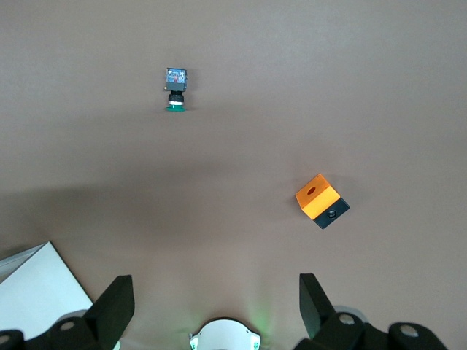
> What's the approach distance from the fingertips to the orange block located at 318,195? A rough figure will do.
Close to 15 inches.
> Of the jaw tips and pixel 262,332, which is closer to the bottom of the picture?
Pixel 262,332 is nearer the bottom of the picture than the jaw tips.
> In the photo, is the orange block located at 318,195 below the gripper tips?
No.
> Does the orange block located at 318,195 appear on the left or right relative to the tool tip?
Right!
